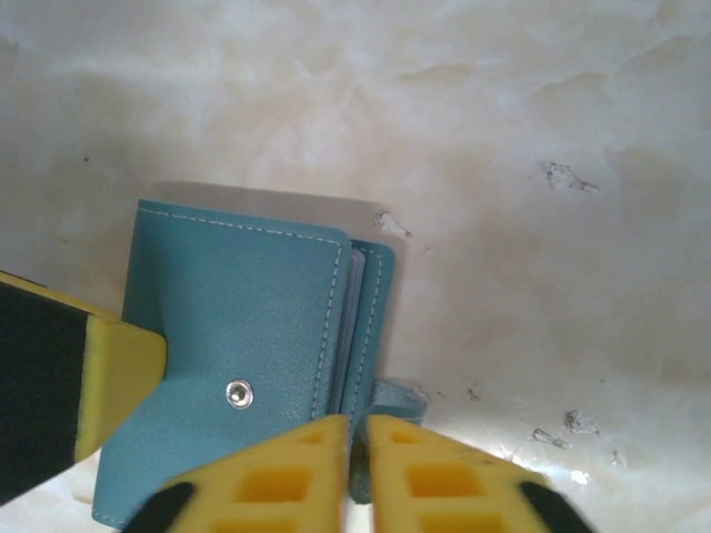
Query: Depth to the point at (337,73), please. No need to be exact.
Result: 13 centimeters.
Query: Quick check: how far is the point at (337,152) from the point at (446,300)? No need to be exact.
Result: 6 centimeters.
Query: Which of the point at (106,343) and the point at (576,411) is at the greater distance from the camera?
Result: The point at (576,411).
